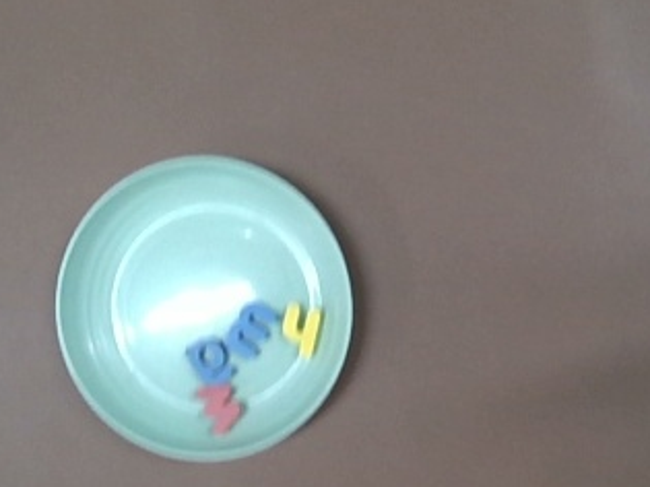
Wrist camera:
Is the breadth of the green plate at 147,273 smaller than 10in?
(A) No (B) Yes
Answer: (B) Yes
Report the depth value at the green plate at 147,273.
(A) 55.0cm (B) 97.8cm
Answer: (A) 55.0cm
